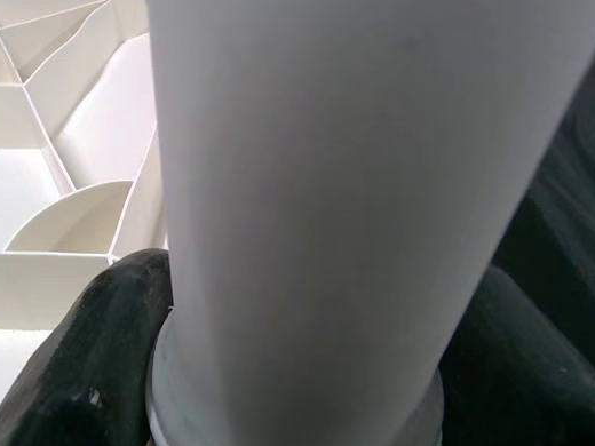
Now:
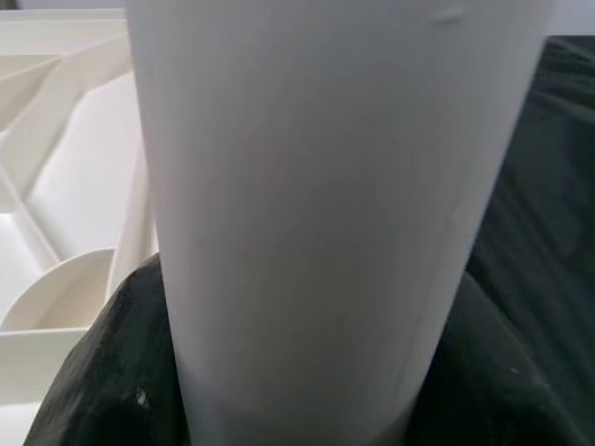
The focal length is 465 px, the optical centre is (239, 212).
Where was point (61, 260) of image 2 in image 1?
[78, 187]
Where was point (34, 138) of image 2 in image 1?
[69, 76]
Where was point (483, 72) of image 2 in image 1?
out of view
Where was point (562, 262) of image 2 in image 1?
out of view
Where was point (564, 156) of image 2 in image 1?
out of view
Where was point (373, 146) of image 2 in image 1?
out of view
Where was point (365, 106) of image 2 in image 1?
out of view
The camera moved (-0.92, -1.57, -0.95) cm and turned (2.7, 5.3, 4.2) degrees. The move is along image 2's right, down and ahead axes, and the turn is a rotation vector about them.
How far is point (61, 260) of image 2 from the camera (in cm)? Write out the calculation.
In image 1: (78, 187)
Lens distortion: small
With the camera's turn undone = (78, 187) rotated by (-2.7, -5.3, -4.2) degrees = (28, 222)
Parallax in y = 222 - 260 = -38 px
Pixels from centre = 222 - 212 = 10 px
Depth = (focal length × move down - pixels from centre × move ahead) / parallax = (465 × (-1.57) - 10 × (-0.95)) / (-38) = (-730.05 - (-9.5)) / (-38) = -720.55 / (-38) = 19.0 cm
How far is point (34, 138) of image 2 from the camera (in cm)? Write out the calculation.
In image 1: (69, 76)
Lens distortion: small
With the camera's turn undone = (69, 76) rotated by (-2.7, -5.3, -4.2) degrees = (12, 109)
Parallax in y = 109 - 138 = -29 px
Pixels from centre = 109 - 212 = -103 px
Depth = (focal length × move down - pixels from centre × move ahead) / parallax = (465 × (-1.57) - (-103) × (-0.95)) / (-29) = (-730.05 - 97.85) / (-29) = -827.9 / (-29) = 28.5 cm
